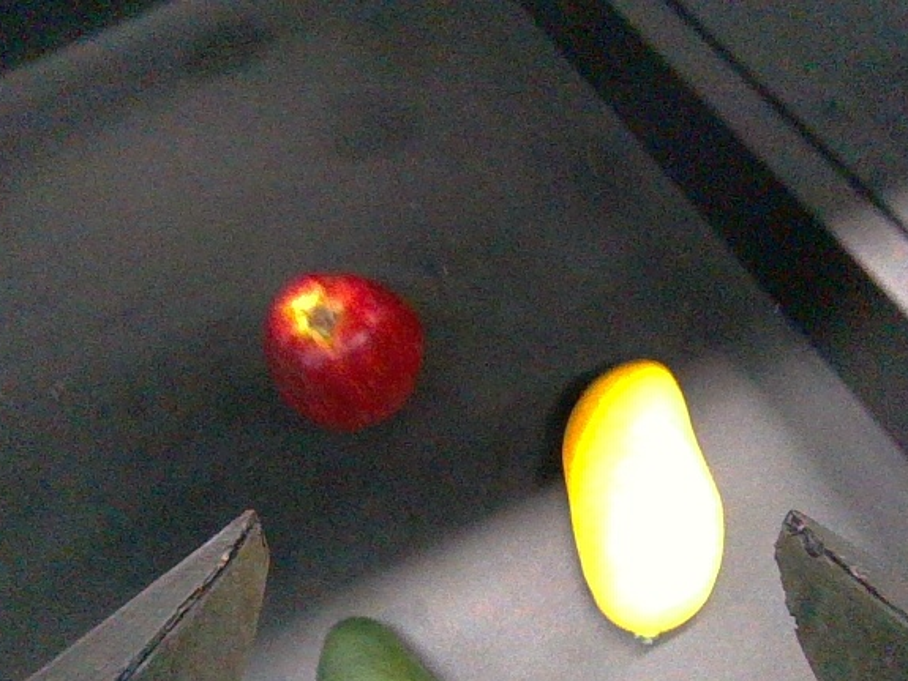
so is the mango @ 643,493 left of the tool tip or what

No

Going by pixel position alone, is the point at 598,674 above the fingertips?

No

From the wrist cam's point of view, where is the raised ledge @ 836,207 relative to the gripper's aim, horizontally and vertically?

159 millimeters right, 0 millimeters up

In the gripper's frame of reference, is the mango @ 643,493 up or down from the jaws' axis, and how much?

100 millimeters down

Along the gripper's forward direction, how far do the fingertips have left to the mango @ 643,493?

About 129 millimeters

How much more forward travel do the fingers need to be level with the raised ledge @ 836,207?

About 204 millimeters

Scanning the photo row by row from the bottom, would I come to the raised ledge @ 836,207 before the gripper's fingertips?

No

